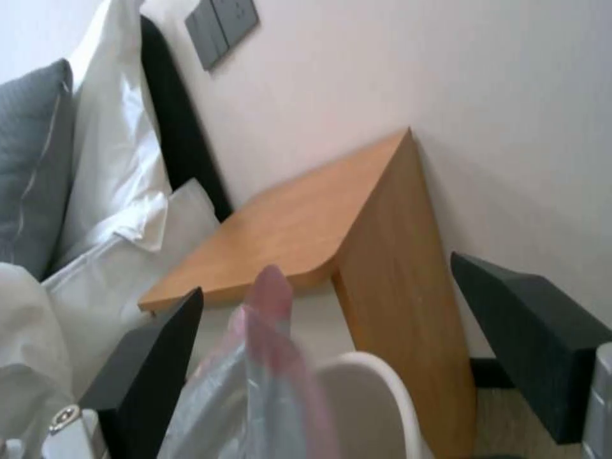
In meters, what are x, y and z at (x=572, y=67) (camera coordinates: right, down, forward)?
(0.347, -0.160, 0.400)

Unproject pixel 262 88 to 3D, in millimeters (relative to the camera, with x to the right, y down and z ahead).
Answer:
(-92, -222, 643)

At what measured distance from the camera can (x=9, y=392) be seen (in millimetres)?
385

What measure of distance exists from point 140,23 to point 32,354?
1.816 ft

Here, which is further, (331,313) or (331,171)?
(331,171)

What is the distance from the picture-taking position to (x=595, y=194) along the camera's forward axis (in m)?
0.437

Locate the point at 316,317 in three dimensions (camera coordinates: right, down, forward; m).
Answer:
(0.010, 0.069, 0.326)

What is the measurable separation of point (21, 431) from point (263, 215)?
39.3 centimetres

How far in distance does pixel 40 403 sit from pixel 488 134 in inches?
27.54

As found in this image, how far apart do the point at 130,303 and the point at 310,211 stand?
0.374 m

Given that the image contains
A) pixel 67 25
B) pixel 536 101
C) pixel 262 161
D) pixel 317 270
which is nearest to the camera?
pixel 317 270

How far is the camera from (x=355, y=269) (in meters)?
0.316

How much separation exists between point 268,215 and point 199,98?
1.150 feet

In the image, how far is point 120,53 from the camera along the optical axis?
2.154 ft

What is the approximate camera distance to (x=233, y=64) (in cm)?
65.8

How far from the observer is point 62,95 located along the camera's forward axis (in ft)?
1.934

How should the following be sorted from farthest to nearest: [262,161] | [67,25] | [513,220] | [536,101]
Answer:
[67,25]
[262,161]
[513,220]
[536,101]

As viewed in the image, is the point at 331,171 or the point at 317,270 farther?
the point at 331,171

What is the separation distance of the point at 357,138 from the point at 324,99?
0.275ft

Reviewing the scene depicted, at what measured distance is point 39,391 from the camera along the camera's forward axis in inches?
16.00

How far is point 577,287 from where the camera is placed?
49.2cm

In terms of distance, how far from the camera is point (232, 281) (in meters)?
0.363

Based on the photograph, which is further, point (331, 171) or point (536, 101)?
point (331, 171)
